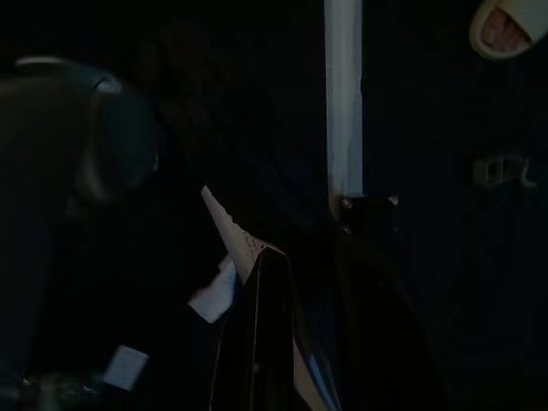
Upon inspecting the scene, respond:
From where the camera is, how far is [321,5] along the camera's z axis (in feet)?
1.493

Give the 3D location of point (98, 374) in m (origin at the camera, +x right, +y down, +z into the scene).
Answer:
(-0.244, 0.234, 0.551)

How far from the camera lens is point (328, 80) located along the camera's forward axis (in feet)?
1.569

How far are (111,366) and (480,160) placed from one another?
0.595 metres

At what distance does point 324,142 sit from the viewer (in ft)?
1.640

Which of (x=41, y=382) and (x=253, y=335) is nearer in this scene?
(x=253, y=335)

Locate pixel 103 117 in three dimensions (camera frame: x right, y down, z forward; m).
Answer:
(-0.086, -0.045, 0.197)

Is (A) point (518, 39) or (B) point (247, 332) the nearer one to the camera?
(B) point (247, 332)

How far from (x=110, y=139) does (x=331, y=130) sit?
1.076ft

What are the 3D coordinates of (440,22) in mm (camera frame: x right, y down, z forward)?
(211, -232, 487)

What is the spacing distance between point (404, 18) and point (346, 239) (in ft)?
1.575

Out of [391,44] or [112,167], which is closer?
[112,167]

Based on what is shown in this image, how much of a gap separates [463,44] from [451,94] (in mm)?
63

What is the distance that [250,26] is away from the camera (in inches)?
17.66

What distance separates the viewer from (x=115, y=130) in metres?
0.211

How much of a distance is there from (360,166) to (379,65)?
131mm

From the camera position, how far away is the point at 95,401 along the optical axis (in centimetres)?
56.0

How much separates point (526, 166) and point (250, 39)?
0.434 metres

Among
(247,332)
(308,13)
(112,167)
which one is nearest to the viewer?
(247,332)

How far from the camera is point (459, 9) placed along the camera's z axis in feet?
1.596

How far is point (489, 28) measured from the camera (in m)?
0.470

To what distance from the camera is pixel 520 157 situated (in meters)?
0.560

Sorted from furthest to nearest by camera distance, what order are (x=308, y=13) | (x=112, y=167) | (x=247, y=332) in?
(x=308, y=13) → (x=112, y=167) → (x=247, y=332)
